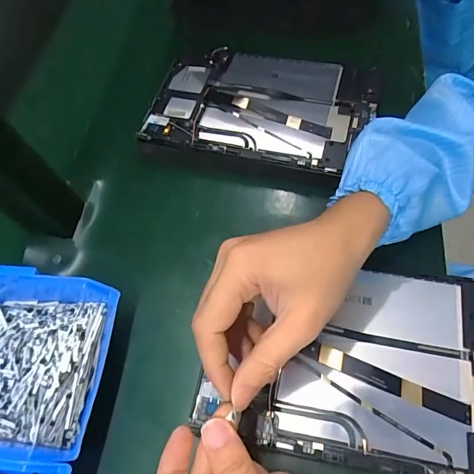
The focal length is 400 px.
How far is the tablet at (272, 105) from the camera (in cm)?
43.8
